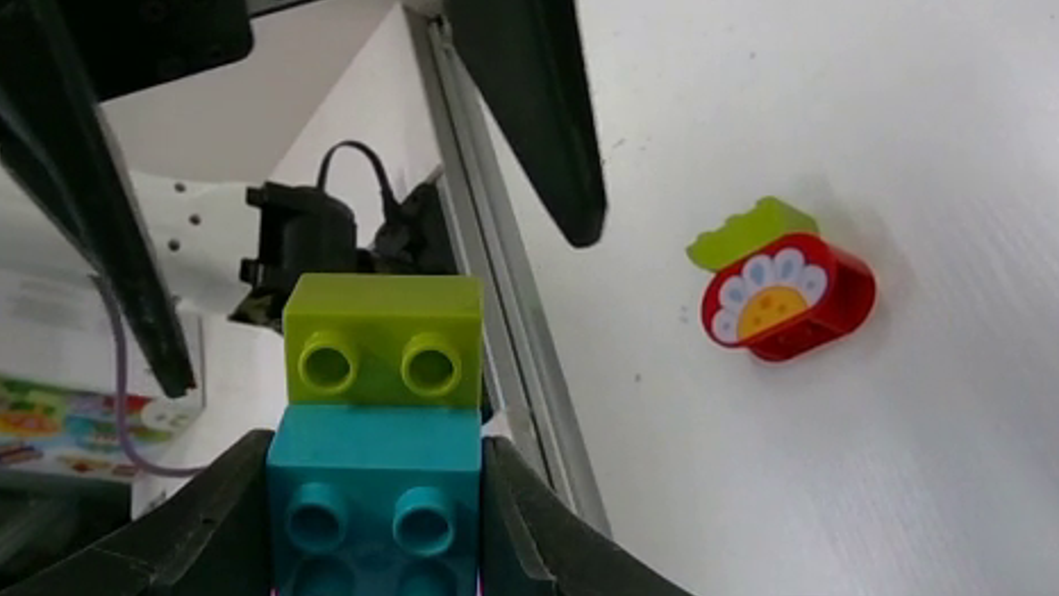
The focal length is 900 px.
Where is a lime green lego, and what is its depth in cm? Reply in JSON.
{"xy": [371, 340], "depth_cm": 13.8}
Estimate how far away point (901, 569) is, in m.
0.33
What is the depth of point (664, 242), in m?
0.46
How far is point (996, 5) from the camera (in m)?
0.35
